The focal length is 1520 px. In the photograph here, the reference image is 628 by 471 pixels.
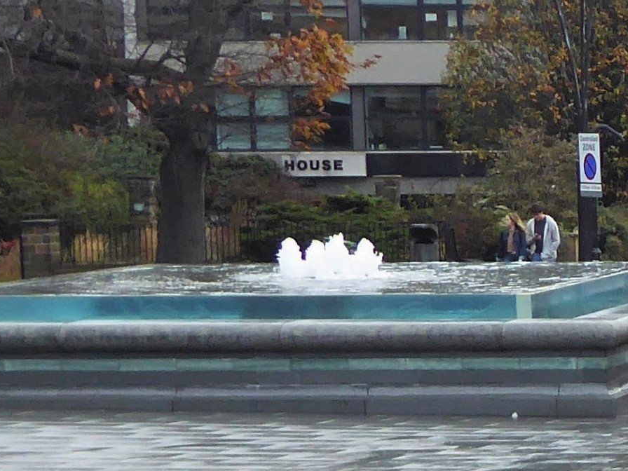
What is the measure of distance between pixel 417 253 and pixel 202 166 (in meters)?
5.30

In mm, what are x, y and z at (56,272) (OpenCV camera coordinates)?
(-4930, 718, 29202)

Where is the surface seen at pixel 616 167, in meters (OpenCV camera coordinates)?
(7.51, -1.70, 37.85)

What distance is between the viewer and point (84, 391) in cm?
1092

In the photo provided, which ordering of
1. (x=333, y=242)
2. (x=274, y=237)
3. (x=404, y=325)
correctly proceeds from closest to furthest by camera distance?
(x=404, y=325) → (x=333, y=242) → (x=274, y=237)

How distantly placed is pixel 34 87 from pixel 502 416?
22353 mm

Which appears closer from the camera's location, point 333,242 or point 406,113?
point 333,242

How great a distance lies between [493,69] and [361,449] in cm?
3246

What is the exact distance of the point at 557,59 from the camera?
37107 millimetres

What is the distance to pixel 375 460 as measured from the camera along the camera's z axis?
27.7ft

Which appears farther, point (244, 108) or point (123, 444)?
point (244, 108)

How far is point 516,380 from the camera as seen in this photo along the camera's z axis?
1008 centimetres

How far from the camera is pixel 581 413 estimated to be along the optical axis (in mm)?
9909

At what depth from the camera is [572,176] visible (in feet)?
106

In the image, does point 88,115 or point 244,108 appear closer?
point 88,115

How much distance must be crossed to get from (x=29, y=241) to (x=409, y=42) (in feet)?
85.2

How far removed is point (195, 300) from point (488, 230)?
20576 mm

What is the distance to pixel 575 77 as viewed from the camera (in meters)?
27.3

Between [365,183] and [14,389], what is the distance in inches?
1639

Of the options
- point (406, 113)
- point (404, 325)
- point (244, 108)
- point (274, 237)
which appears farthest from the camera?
point (406, 113)

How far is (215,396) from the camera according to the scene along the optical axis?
417 inches

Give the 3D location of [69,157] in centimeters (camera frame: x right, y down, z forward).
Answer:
(-555, -177, 3455)

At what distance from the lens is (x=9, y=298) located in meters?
11.8
